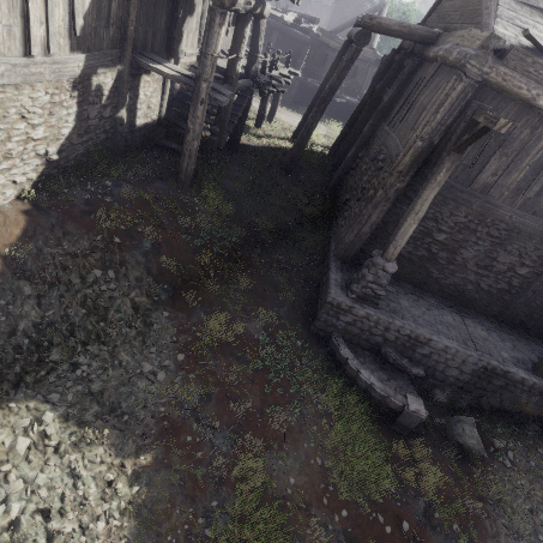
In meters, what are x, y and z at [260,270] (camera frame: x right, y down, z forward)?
(-0.34, -0.03, 10.82)

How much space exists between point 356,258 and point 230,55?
270 inches

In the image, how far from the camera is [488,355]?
9974 mm

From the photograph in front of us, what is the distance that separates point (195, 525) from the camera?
6032 mm

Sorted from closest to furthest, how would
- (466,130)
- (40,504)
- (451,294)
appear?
(40,504) < (466,130) < (451,294)

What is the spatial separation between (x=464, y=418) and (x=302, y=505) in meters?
4.69

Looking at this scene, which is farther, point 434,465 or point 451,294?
point 451,294

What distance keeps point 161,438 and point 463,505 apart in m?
6.31

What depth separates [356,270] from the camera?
442 inches

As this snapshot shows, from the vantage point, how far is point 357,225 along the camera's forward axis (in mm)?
10609

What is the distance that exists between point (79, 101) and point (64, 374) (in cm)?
587

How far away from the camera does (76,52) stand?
24.7 feet

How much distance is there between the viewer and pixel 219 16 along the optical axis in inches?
338

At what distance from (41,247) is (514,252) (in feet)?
37.9

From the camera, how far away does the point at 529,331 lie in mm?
11978

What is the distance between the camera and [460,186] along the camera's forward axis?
1003 centimetres

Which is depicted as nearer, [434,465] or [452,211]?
[434,465]

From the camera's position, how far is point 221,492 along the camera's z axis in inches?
258

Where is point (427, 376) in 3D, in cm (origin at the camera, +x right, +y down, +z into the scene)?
(386, 264, 993)

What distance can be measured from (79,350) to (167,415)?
2.14 metres

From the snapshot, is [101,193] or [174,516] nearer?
[174,516]

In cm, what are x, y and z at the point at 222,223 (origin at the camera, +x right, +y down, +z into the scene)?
(-146, -139, 1110)

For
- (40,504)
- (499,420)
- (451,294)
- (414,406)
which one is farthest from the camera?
(451,294)
